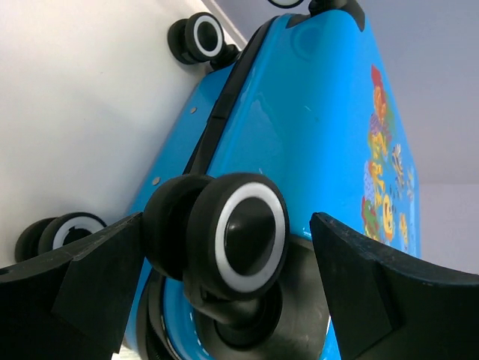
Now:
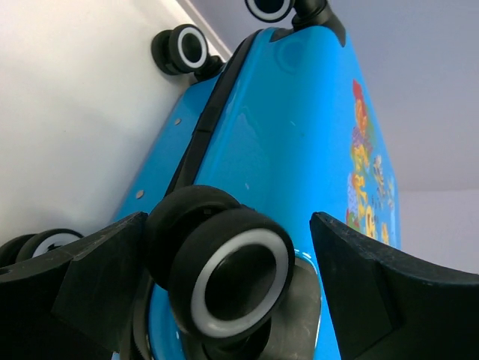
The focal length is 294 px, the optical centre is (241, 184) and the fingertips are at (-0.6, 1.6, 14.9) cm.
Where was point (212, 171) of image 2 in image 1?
[226, 157]
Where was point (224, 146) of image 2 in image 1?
[238, 132]
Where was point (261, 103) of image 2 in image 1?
[276, 89]
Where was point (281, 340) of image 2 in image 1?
[292, 322]
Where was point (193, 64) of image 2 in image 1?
[209, 53]
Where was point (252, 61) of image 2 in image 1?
[268, 48]
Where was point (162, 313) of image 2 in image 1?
[176, 294]
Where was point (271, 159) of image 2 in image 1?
[285, 144]
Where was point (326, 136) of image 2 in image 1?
[342, 121]
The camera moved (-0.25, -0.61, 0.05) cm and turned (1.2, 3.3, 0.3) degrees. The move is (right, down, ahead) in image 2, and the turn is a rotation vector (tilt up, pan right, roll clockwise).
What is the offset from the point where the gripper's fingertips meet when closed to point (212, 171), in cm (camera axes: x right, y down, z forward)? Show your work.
In image 1: (226, 157)
Lens distortion: small
Corrected for the turn = (226, 157) rotated by (-1.2, -3.3, -0.3) degrees = (209, 163)
Shift in y = 163 - 171 = -8 px, too small to triangulate
Depth ≈ 22.4 cm
Right of the camera = (x - centre x) · depth / focal length = (212 - 241) · 22.4 / 294 = -2.2 cm
Down from the camera = (y - centre y) · depth / focal length = (171 - 184) · 22.4 / 294 = -1.0 cm
Offset = (right, down, depth) - fingertips = (-2.2, -1.0, 22.4) - (-0.6, 1.6, 14.9) = (-1.6, -2.6, 7.5) cm
Would closing now pinch that exact spot? no
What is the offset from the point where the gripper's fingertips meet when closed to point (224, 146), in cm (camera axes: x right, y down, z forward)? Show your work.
In image 1: (238, 132)
Lens distortion: small
Corrected for the turn = (238, 132) rotated by (-1.2, -3.3, -0.3) degrees = (221, 138)
Shift in y = 138 - 146 = -8 px, too small to triangulate
Depth ≈ 23.5 cm
Right of the camera = (x - centre x) · depth / focal length = (224 - 241) · 23.5 / 294 = -1.4 cm
Down from the camera = (y - centre y) · depth / focal length = (146 - 184) · 23.5 / 294 = -3.0 cm
Offset = (right, down, depth) - fingertips = (-1.4, -3.0, 23.5) - (-0.6, 1.6, 14.9) = (-0.8, -4.6, 8.6) cm
Would closing now pinch that exact spot? no
